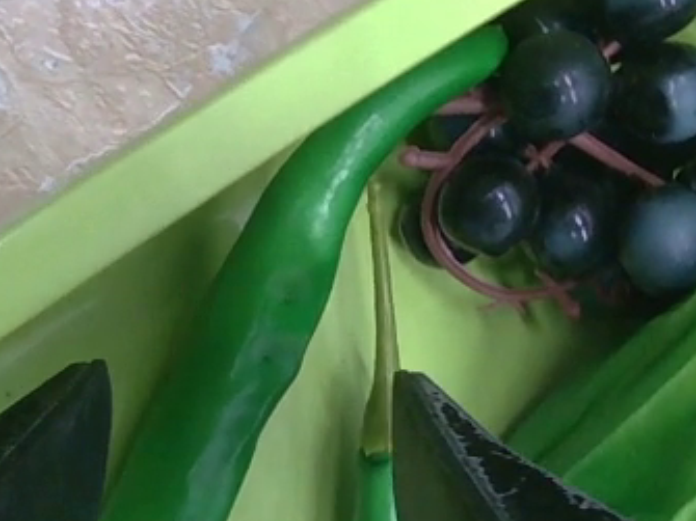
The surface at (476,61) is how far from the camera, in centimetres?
approx. 14.8 cm
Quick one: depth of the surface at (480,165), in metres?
approx. 0.162 m
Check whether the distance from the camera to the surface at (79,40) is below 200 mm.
yep
